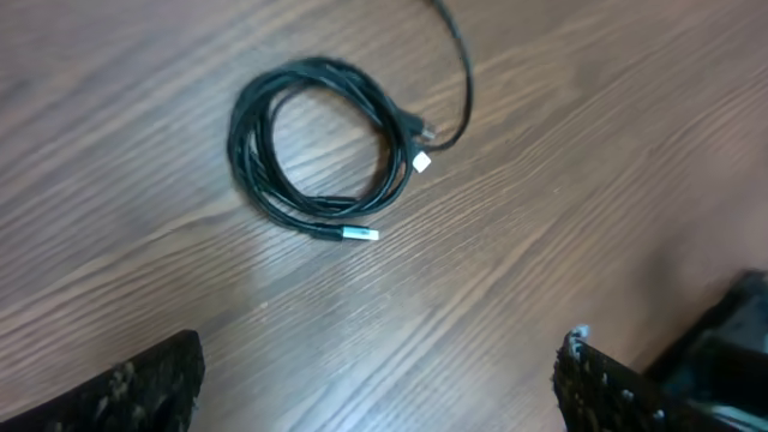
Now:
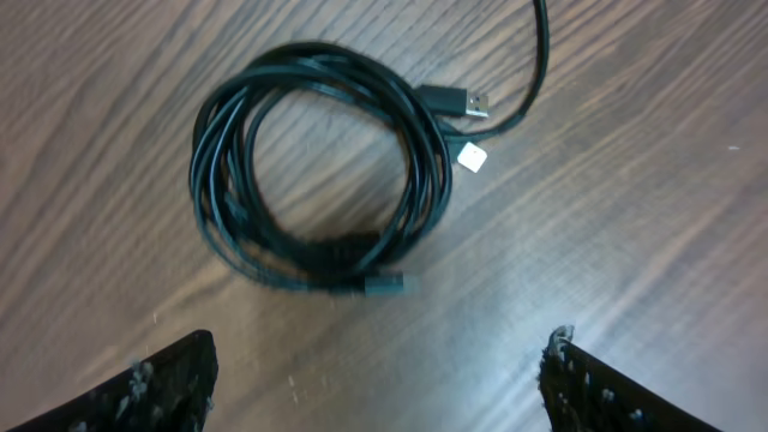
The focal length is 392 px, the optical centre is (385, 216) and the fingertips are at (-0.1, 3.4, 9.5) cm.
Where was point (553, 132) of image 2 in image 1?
[467, 160]
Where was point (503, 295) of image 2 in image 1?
[424, 260]
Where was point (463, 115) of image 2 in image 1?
[420, 135]
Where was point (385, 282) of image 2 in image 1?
[359, 231]
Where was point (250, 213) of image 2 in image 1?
[266, 165]
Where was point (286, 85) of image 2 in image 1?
[309, 83]
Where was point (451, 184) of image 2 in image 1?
[408, 174]
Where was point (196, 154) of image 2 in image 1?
[241, 112]
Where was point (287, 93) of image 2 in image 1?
[307, 89]
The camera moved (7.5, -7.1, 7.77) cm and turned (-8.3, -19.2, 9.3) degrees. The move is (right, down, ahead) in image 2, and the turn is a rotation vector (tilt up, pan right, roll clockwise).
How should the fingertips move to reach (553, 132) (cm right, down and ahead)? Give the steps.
Same point in image 1: (467, 160)
Lens distortion: small
Corrected for the turn = (467, 160) rotated by (8.3, 19.2, -9.3) degrees = (609, 61)
Shift in y = 61 - 132 = -71 px
Pixels from centre = 61 - 216 = -155 px
Depth = (focal length * move down - pixels from centre * move ahead) / shift = (392 * (-7.1) - (-155) * 7.77) / (-71) = (-2783.2 - (-1204.35)) / (-71) = -1578.85 / (-71) = 22.2 cm
Right of the camera = (x - centre x) * depth / focal length = (553 - 385) * 22.2 / 392 = 9.5 cm
Down from the camera = (y - centre y) * depth / focal length = (132 - 216) * 22.2 / 392 = -4.8 cm
Offset = (right, down, depth) - fingertips = (9.5, -4.8, 22.2) - (-0.1, 3.4, 9.5) = (9.6, -8.2, 12.7) cm
Between the fingers? no
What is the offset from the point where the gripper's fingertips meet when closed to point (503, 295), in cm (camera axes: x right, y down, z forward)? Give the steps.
Same point in image 1: (424, 260)
Lens distortion: small
Corrected for the turn = (424, 260) rotated by (8.3, 19.2, -9.3) degrees = (569, 185)
Shift in y = 185 - 295 = -110 px
Pixels from centre = 185 - 216 = -31 px
Depth = (focal length * move down - pixels from centre * move ahead) / shift = (392 * (-7.1) - (-31) * 7.77) / (-110) = (-2783.2 - (-240.87)) / (-110) = -2542.33 / (-110) = 23.1 cm
Right of the camera = (x - centre x) * depth / focal length = (503 - 385) * 23.1 / 392 = 7.0 cm
Down from the camera = (y - centre y) * depth / focal length = (295 - 216) * 23.1 / 392 = 4.7 cm
Offset = (right, down, depth) - fingertips = (7.0, 4.7, 23.1) - (-0.1, 3.4, 9.5) = (7.1, 1.3, 13.6) cm
Between the fingers? no
